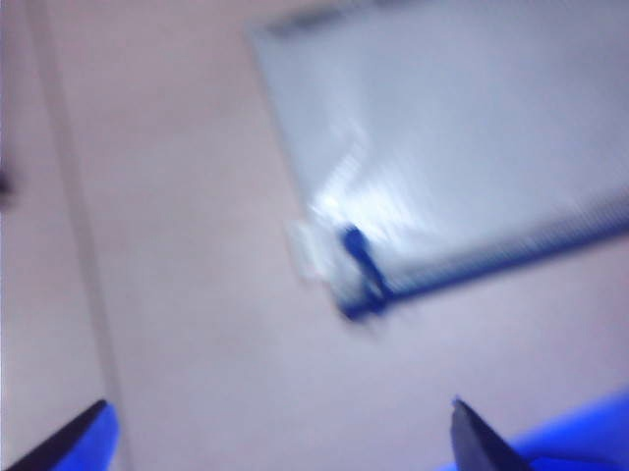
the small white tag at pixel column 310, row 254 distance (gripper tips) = 0.197m
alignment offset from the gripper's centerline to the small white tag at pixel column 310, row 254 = 0.001m to the left and 0.071m down
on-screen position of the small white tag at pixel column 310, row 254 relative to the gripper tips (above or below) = above
